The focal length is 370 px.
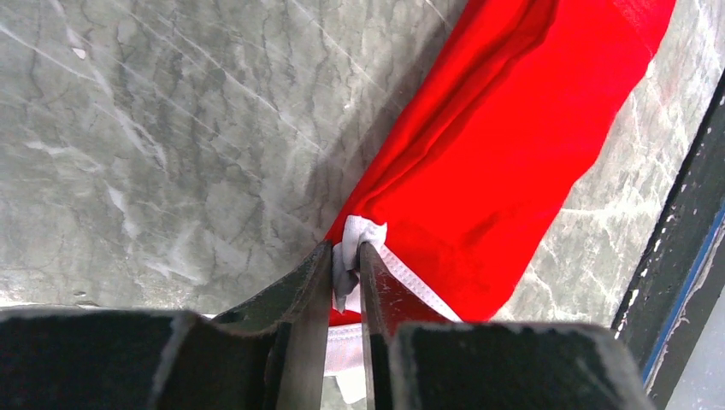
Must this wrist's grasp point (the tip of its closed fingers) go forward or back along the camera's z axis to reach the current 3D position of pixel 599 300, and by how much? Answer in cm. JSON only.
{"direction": "forward", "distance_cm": 10.3}

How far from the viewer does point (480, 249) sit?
0.169 meters

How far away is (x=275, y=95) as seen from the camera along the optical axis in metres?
0.135

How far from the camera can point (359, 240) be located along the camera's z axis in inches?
5.60

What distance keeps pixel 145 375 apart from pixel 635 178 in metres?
0.280

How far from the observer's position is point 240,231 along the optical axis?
14.3 centimetres

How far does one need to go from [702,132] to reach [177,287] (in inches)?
12.93

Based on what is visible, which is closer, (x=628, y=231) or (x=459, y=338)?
(x=459, y=338)

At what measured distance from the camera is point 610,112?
169 millimetres

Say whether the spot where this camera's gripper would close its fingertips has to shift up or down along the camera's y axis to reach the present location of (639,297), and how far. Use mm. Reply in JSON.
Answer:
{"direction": "down", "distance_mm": 50}

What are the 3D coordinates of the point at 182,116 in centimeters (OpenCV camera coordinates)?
(-6.1, -3.1, 12.5)

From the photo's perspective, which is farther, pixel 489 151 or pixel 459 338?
pixel 489 151

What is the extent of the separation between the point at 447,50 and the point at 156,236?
0.129 m

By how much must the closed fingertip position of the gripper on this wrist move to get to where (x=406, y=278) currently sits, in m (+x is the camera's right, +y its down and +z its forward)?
(0.025, 0.013, 0.008)

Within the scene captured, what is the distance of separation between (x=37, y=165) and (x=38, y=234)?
0.023 meters

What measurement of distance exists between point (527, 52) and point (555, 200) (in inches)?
2.83

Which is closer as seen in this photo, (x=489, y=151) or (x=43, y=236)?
(x=43, y=236)

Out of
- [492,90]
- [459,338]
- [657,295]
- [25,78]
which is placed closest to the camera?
[459,338]

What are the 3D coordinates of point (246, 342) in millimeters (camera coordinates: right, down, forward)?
(-13, 16, 43)

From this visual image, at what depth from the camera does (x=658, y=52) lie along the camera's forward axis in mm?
209

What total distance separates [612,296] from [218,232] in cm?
26.5

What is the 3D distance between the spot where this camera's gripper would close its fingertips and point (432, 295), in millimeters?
45

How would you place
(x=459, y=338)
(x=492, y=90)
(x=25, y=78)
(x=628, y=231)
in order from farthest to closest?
1. (x=628, y=231)
2. (x=492, y=90)
3. (x=25, y=78)
4. (x=459, y=338)

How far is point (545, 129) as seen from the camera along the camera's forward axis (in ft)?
0.518

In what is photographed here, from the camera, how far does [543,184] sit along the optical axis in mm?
170

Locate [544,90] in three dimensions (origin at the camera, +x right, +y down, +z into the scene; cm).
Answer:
(7.6, -4.9, 15.3)

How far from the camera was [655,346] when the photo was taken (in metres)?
0.294
